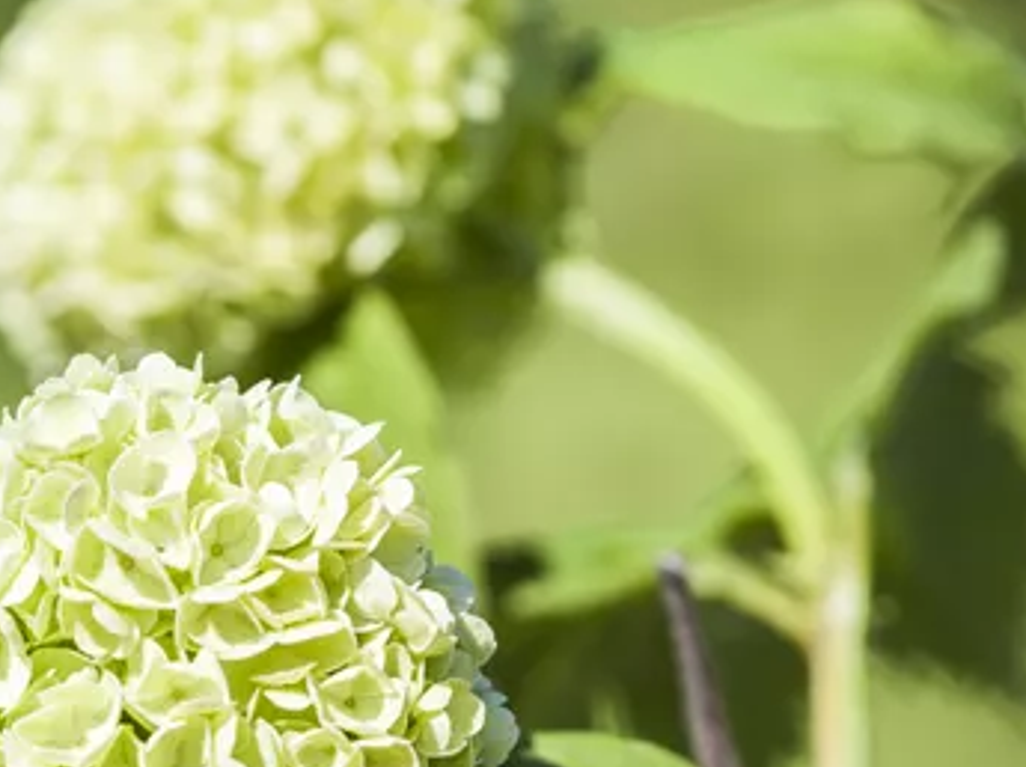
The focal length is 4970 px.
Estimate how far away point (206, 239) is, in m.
0.505
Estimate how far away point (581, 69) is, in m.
0.521
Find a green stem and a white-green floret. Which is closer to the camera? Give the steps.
Green stem: pixel (706, 384), depth ≈ 51.1 cm
White-green floret: pixel (138, 744), depth ≈ 38.1 cm
Depths: 38.1 < 51.1
Answer: white-green floret
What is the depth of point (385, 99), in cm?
50.1
